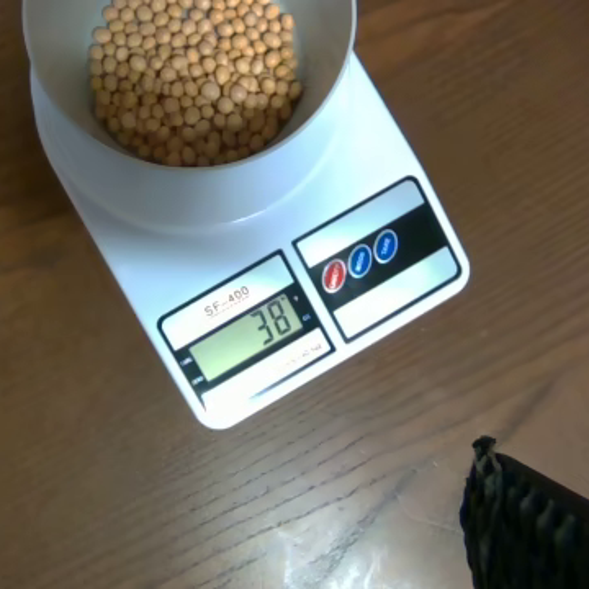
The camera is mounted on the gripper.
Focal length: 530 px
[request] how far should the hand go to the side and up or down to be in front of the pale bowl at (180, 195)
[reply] Left 1.5 cm; up 1.3 cm.
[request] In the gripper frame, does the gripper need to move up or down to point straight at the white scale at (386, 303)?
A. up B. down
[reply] B
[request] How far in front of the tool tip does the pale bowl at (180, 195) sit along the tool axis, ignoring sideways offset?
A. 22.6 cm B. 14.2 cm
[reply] B
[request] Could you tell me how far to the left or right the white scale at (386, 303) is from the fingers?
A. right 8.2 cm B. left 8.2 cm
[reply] A
